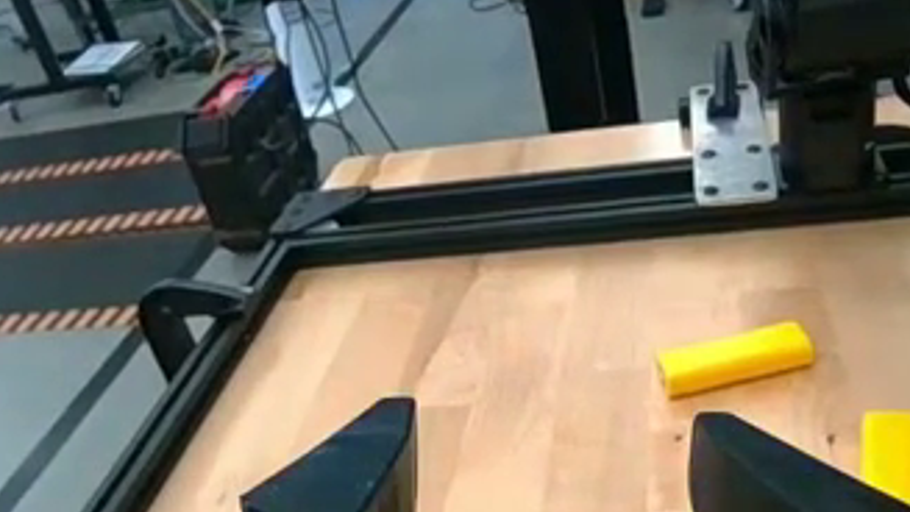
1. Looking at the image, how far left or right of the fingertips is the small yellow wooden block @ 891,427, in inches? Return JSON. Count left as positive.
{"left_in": -6.3}
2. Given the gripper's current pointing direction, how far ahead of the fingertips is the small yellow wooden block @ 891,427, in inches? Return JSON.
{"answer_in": 9.8}
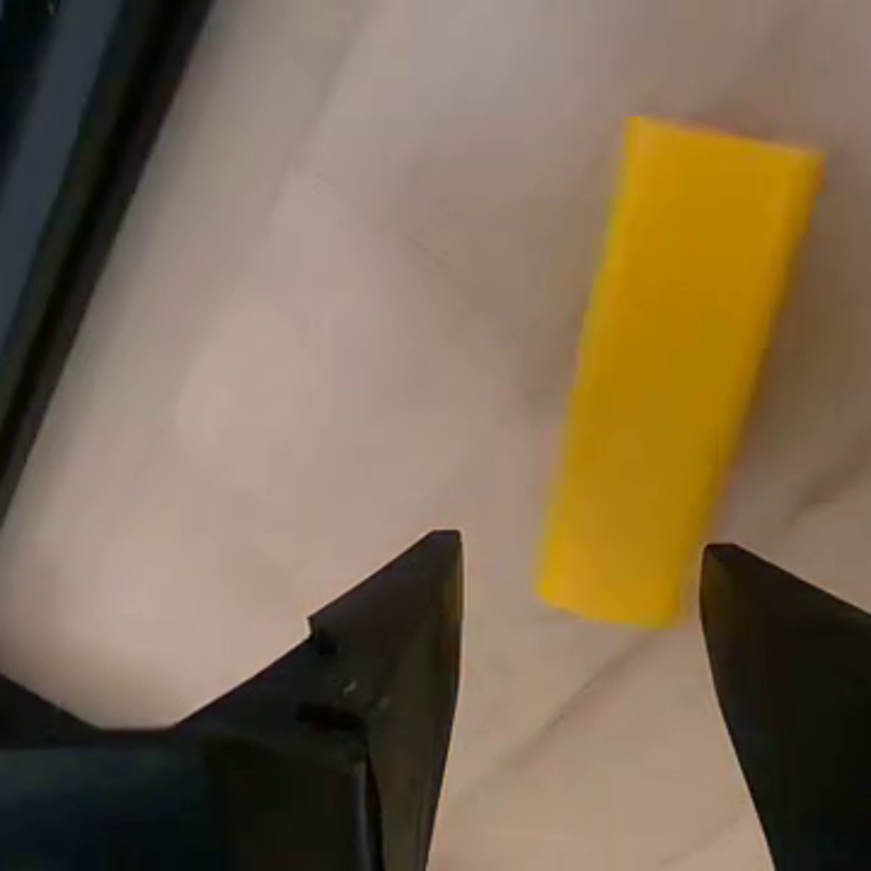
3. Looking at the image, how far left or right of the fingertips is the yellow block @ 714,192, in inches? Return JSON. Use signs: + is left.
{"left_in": -0.5}
